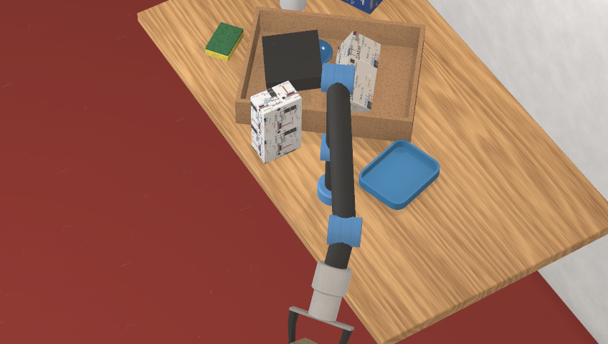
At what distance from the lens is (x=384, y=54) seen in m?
3.983

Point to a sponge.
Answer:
(224, 41)

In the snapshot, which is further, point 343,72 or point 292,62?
point 292,62

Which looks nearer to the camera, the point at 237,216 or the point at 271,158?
the point at 271,158

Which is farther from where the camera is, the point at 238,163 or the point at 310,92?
the point at 238,163

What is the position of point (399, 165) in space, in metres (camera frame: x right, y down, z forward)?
(0.212, -0.014, 3.772)

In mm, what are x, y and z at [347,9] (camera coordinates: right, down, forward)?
(105, -391, 4076)

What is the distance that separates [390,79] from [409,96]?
0.223 feet

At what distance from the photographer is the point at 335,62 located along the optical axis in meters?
3.913

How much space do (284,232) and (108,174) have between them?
0.540 metres

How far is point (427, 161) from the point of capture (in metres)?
3.777

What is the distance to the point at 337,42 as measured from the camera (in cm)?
400.4

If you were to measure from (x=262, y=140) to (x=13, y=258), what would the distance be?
1185mm

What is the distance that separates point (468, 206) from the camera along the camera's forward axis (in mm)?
3708

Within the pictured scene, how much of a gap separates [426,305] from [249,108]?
62.6 centimetres

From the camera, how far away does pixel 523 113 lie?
3.876 metres

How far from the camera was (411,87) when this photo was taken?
391.9 centimetres

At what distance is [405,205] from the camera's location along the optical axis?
369.9 centimetres
